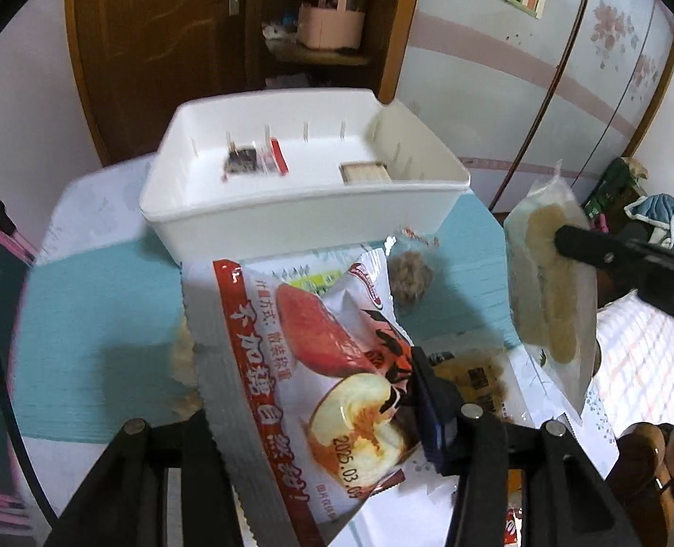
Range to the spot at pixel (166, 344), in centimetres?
22.2 centimetres
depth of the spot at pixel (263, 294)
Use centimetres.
7.6 centimetres
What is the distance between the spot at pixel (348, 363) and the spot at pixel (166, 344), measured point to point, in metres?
0.214 metres
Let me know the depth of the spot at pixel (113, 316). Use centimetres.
22.7 centimetres
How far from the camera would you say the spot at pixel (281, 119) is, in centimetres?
38.3 centimetres
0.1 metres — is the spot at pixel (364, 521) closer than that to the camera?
No
